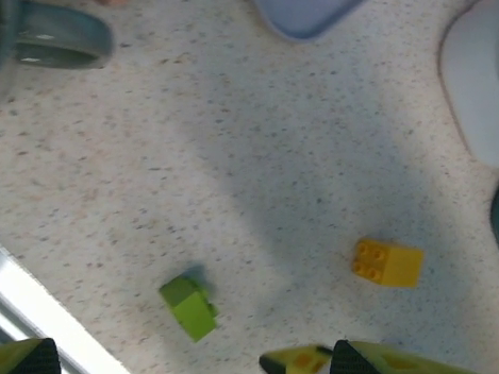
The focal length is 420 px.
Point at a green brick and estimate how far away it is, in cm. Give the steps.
Position in the image: (189, 307)
Edges: (175, 279), (208, 332)
Size in the image = sqrt((208 - 175)^2 + (332 - 279)^2) = 62 px
Real size: about 4.1 cm
Distance from the camera = focal length * real size / size in the image = 420 * 4.1 / 62 = 27.8 cm
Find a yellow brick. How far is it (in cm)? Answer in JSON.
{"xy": [385, 261], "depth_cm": 32.0}
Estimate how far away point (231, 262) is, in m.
0.304
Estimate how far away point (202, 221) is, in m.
0.290
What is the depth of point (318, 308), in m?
0.343
